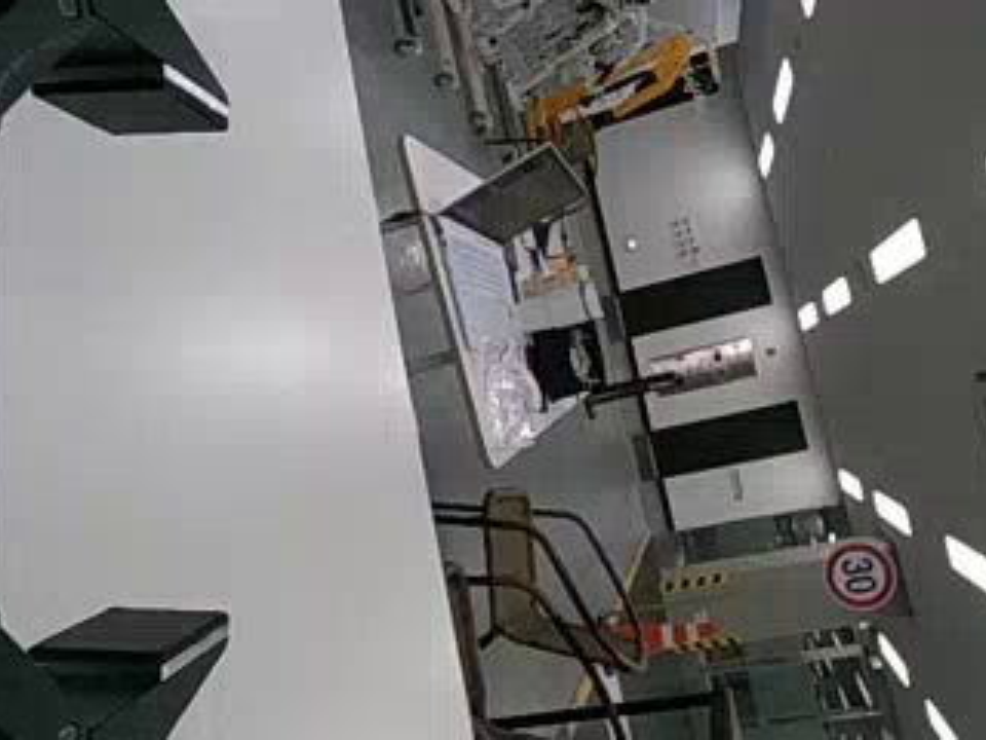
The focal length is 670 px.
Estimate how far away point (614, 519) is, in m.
6.86
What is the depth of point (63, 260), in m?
0.33
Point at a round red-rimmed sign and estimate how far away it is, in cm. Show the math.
Location: (861, 571)
Edges: (827, 576), (895, 576)
Span in the image = 895 - 827 = 68 px
True span ≈ 42.5 cm
Depth = focal length * true span / span in the image = 670 * 42.5 / 68 = 418.8 cm
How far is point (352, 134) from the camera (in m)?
0.66
